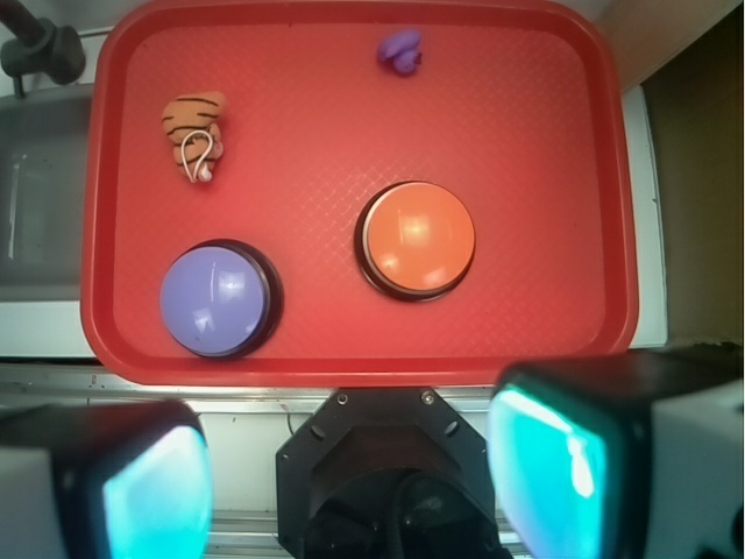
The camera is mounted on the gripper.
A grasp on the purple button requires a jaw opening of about 7 centimeters.
